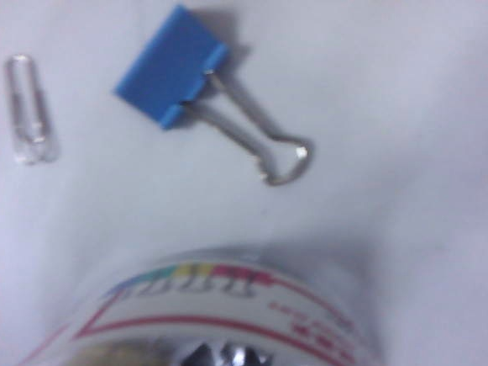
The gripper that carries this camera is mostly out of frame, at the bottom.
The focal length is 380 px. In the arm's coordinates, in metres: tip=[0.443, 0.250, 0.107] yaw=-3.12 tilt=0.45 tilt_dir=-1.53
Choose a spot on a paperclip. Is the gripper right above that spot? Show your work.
Paperclip: at (31, 130)
Where the gripper would land: (235, 325)
Gap right in the picture ≈ -0.054 m
Gap up in the picture ≈ 0.054 m
Picture right, in the arm's axes = (cos(yaw), sin(yaw)) = (cos(-3.12), sin(-3.12)) = (-1.000, -0.022)
Picture up, in the arm's axes = (-sin(yaw), cos(yaw)) = (0.022, -1.000)
Move = gap right · picture right + gap up · picture up = -0.054 · (-1.000, -0.022) + 0.054 · (0.022, -1.000) = (0.055, -0.053) m
Goal = tip + move = (0.443, 0.250) + (0.055, -0.053) = (0.498, 0.197) m
Distance to move = √(0.055² + (-0.053)²) = 0.076 m
Lined up (within 0.02 m)? 0.076 ≥ 0.02, so no
